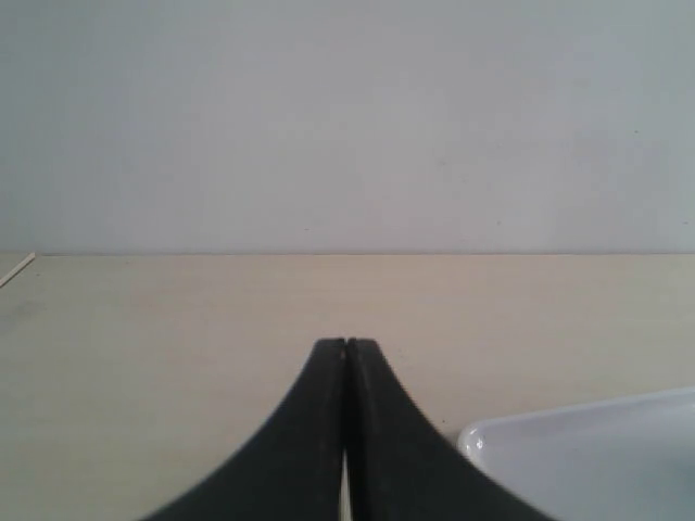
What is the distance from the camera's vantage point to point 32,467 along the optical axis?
39.1 centimetres

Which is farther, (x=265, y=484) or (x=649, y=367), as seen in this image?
(x=649, y=367)

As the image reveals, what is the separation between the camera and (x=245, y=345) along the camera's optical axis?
0.53m

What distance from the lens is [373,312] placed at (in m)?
0.59

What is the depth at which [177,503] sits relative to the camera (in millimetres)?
61

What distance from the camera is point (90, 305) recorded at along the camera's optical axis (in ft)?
1.97

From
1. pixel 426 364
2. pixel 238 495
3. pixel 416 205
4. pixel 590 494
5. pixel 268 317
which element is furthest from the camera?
pixel 416 205

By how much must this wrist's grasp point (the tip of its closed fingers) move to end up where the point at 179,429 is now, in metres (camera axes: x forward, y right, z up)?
(0.306, -0.133, -0.121)

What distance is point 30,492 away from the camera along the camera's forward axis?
371mm

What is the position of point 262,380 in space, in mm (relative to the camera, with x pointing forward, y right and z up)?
(481, -75, -129)

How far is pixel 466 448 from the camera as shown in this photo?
1.321 ft

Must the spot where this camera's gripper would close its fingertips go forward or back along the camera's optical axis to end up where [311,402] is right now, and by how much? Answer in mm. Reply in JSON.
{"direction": "back", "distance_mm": 32}

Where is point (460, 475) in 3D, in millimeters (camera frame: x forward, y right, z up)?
(69, 15, -30)

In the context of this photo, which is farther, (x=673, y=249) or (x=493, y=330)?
(x=673, y=249)

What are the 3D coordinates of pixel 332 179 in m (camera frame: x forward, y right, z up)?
(0.662, -0.016, 0.071)

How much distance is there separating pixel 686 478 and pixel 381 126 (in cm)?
44.0

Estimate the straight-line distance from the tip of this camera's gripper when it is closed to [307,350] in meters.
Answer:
0.41

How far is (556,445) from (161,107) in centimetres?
52.6

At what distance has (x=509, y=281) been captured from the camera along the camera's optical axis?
25.85 inches

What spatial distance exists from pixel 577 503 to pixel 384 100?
436mm

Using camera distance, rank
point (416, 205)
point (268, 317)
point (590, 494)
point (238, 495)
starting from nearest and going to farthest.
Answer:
point (238, 495) → point (590, 494) → point (268, 317) → point (416, 205)

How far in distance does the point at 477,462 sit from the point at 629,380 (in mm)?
186

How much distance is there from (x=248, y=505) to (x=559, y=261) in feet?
2.35

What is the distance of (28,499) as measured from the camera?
14.37 inches

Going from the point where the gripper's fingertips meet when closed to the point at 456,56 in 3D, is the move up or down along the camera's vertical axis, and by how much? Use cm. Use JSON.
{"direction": "up", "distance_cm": 23.2}

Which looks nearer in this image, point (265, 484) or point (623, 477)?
point (265, 484)
